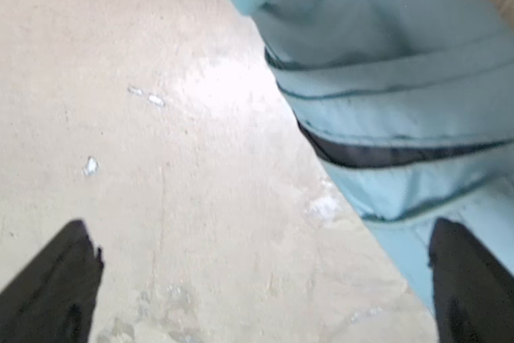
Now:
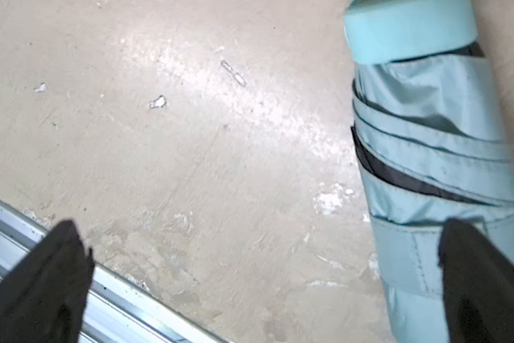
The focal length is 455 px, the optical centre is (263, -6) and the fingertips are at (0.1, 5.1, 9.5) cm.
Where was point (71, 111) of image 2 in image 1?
[18, 212]
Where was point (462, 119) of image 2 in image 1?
[409, 29]
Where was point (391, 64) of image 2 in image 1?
out of view
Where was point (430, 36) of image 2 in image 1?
out of view
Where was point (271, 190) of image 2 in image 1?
[252, 220]
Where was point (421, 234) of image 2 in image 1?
[422, 227]
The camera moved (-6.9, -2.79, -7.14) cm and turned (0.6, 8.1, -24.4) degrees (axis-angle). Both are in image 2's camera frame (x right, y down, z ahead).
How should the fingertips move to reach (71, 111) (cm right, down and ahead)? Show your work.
Match in image 1: (18, 212)
Lens distortion: small
Without the rotation = (18, 212) rotated by (-0.6, -8.1, 24.4) degrees = (-153, 93)
Parallax in x = -153 - 71 = -224 px
Pixels from centre = -153 - 263 = -416 px
Depth = (focal length * move right - pixels from centre * move ahead) / parallax = (455 * (-6.9) - (-416) * (-7.14)) / (-224) = (-3139.5 - 2970.24) / (-224) = -6109.74 / (-224) = 27.3 cm
Right of the camera ≈ -11.5 cm
Down from the camera ≈ 6.5 cm
Offset = (right, down, depth) - fingertips = (-11.5, 6.5, 27.3) - (0.1, 5.1, 9.5) = (-11.6, 1.4, 17.8) cm
Would the fingertips close on that exact spot? no
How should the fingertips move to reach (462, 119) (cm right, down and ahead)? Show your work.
Match in image 1: (409, 29)
Lens distortion: small
Without the rotation = (409, 29) rotated by (-0.6, -8.1, 24.4) degrees = (315, 75)
Parallax in x = 315 - 462 = -147 px
Pixels from centre = 315 - 263 = 52 px
Depth = (focal length * move right - pixels from centre * move ahead) / parallax = (455 * (-6.9) - 52 * (-7.14)) / (-147) = (-3139.5 - (-371.28)) / (-147) = -2768.22 / (-147) = 18.8 cm
Right of the camera ≈ 8.2 cm
Down from the camera ≈ 4.8 cm
Offset = (right, down, depth) - fingertips = (8.2, 4.8, 18.8) - (0.1, 5.1, 9.5) = (8.1, -0.3, 9.3) cm
Would the fingertips close on that exact spot? no
